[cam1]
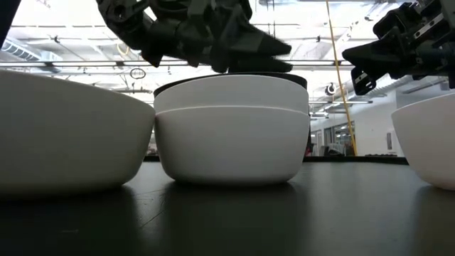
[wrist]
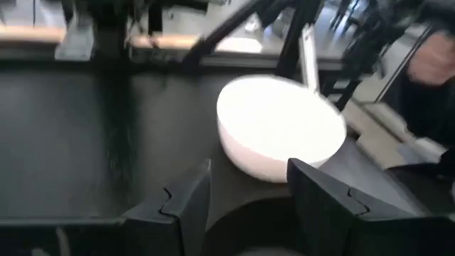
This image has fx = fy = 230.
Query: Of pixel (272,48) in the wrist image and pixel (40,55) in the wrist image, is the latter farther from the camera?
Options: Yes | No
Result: No
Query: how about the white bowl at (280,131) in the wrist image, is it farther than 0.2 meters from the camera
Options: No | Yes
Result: Yes
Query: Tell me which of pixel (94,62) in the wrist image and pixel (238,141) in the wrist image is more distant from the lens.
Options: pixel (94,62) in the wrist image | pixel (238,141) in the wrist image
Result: pixel (94,62) in the wrist image
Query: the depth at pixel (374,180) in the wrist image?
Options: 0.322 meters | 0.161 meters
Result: 0.322 meters
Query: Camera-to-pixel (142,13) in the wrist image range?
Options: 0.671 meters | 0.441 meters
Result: 0.441 meters
